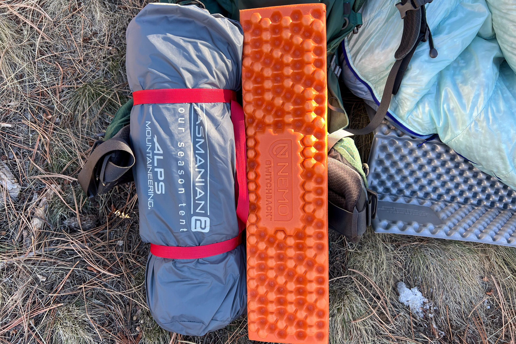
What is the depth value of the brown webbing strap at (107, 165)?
about 22.2 inches
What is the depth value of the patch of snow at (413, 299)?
about 28.9 inches
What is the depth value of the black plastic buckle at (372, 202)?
about 25.8 inches
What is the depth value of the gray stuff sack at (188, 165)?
about 22.3 inches
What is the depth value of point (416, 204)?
about 28.3 inches
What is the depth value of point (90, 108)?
about 28.3 inches
